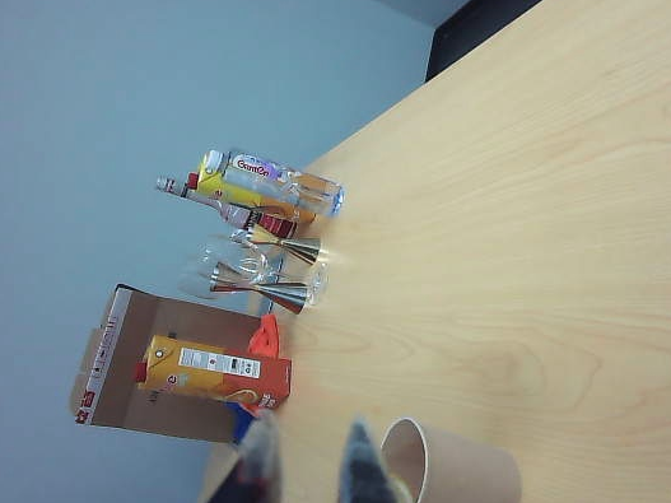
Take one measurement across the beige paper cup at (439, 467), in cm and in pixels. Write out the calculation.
True size ~ 10.0 cm
Opposite edges: (388, 467), (517, 467)
Apparent size = 517 - 388 = 129 px
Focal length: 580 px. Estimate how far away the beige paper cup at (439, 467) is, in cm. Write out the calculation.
Distance from the camera = focal length * true size / apparent size = 580 * 10.0 / 129 = 45.0 cm
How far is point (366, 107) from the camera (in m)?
2.394
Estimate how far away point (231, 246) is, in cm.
97.6
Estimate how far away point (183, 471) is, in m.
1.785
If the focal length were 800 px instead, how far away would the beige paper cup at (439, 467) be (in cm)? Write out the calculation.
Distance from the camera = focal length * true size / apparent size = 800 * 10.0 / 129 = 62.0 cm
